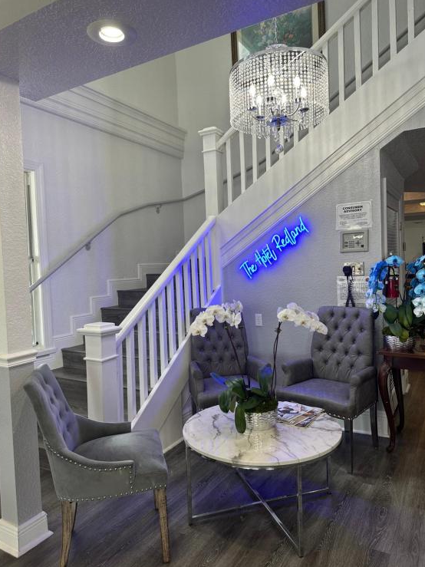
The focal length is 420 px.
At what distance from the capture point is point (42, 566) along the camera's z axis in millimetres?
2169

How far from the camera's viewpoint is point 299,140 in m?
3.90

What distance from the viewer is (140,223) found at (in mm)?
5278

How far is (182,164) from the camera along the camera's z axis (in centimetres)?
609

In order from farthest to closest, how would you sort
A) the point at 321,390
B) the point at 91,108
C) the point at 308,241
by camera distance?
the point at 91,108, the point at 308,241, the point at 321,390

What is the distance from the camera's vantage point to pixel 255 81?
2.86 meters

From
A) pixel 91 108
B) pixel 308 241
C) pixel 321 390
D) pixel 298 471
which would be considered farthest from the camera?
pixel 91 108

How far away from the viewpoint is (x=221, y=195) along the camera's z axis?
438 cm

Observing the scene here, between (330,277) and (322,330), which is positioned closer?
(322,330)

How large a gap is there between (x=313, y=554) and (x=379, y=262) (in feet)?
6.89

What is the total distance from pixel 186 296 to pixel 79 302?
1.30 meters

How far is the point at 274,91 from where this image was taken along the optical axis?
280cm

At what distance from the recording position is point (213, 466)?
3181 millimetres

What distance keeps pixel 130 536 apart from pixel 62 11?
104 inches

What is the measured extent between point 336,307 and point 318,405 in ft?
2.98

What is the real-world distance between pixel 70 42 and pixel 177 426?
2.90m

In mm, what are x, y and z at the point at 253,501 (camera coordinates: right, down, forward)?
(257, 1360, 2662)

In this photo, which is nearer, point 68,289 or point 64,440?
point 64,440

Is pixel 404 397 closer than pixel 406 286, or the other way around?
pixel 406 286

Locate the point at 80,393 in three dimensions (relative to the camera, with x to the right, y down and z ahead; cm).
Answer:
(-112, 94, 362)

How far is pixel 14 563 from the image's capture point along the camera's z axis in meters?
2.21

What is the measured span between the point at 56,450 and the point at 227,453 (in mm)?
841

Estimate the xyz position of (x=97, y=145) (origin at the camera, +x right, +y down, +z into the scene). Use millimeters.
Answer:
(-1266, -1515, 4657)
